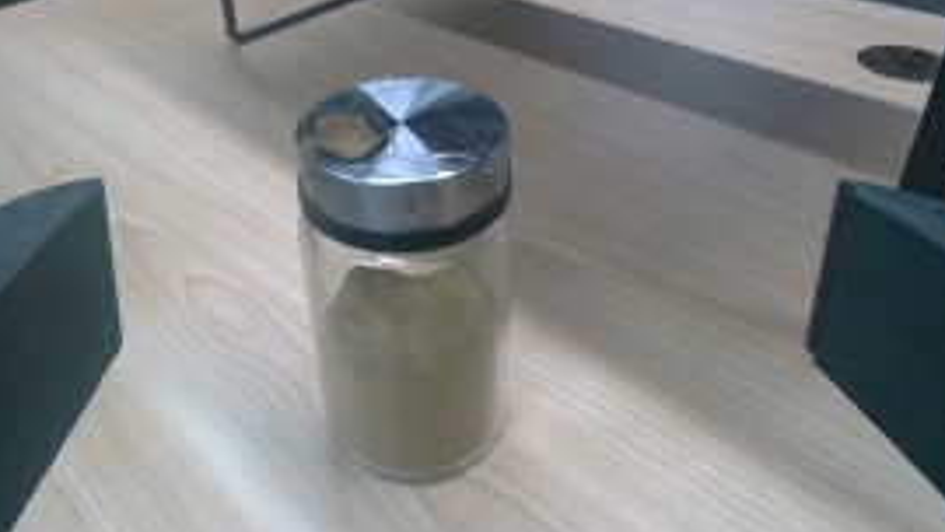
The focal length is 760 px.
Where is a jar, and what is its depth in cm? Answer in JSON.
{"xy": [404, 138], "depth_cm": 23.6}
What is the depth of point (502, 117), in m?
0.243
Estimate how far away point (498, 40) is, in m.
0.619
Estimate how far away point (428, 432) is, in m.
0.269
